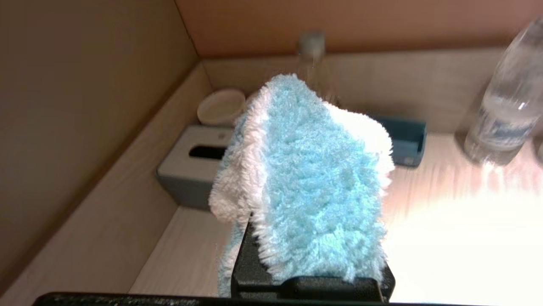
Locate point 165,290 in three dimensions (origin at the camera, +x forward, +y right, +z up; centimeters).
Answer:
(38.8, -15.2, -18.9)

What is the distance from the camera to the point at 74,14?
0.315 metres

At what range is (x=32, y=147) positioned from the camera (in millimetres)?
282

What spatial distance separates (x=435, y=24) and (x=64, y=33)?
18.03 inches

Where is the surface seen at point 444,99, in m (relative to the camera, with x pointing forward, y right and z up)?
(0.416, 0.262, 0.087)

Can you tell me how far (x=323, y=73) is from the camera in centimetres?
32.6

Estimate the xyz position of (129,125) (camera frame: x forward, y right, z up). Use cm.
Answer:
(38.9, -20.3, 4.4)

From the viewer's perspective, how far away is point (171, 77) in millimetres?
463

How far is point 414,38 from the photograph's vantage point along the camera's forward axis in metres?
0.385

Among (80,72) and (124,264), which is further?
(124,264)

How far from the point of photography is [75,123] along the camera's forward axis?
12.62 inches

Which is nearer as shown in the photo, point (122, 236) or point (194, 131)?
point (122, 236)

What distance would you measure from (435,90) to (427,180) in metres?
0.136

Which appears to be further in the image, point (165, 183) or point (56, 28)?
point (165, 183)

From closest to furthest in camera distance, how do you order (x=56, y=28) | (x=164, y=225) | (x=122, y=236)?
(x=56, y=28) < (x=122, y=236) < (x=164, y=225)

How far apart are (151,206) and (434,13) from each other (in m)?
0.481

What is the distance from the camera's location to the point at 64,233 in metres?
0.303

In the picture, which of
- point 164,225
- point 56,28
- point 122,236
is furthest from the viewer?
point 164,225

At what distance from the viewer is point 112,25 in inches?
14.25

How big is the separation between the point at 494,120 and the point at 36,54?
1.773 feet

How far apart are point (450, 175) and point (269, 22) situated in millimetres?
363

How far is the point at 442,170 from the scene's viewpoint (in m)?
0.419

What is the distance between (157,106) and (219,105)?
110 mm
